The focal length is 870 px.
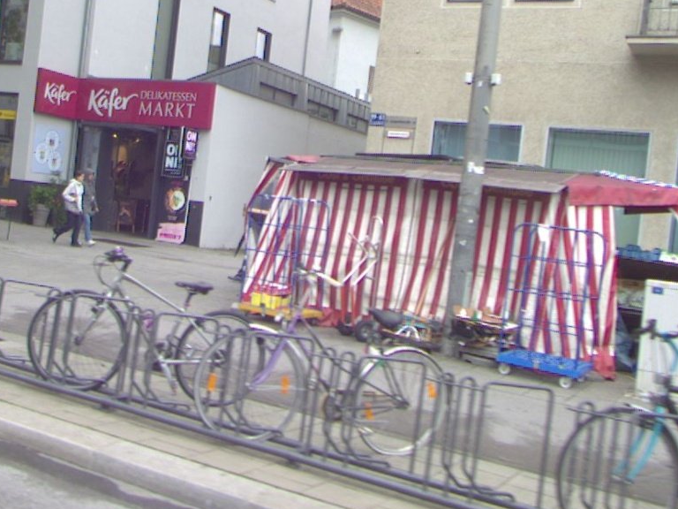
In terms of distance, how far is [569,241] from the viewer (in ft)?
32.9

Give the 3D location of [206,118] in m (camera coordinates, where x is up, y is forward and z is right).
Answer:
(3.49, 22.92, -3.56)

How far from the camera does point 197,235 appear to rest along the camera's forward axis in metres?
23.2

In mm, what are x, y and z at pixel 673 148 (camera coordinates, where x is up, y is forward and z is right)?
(2104, 18619, 6751)

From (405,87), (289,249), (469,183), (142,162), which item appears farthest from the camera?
(142,162)

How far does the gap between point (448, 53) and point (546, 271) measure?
11.5 m

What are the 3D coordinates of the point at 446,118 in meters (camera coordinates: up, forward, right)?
(3.05, 20.57, 2.44)

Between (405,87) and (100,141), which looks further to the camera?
(100,141)

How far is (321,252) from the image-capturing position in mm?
11300

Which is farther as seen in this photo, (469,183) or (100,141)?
(100,141)

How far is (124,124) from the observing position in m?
24.0

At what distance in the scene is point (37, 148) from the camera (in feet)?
77.8

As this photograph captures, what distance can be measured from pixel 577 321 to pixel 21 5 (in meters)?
22.0

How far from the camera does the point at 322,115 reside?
32478mm

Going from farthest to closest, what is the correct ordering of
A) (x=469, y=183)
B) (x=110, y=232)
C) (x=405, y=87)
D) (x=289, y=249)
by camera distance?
1. (x=110, y=232)
2. (x=405, y=87)
3. (x=289, y=249)
4. (x=469, y=183)

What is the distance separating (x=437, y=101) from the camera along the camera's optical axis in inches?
813

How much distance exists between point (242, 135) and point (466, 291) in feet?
50.8

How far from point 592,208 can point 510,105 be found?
10.2m

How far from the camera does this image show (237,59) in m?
32.1

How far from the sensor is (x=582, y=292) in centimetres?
1005

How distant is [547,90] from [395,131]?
3585 mm

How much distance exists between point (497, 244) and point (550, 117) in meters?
9.92

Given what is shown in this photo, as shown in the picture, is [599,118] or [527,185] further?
[599,118]
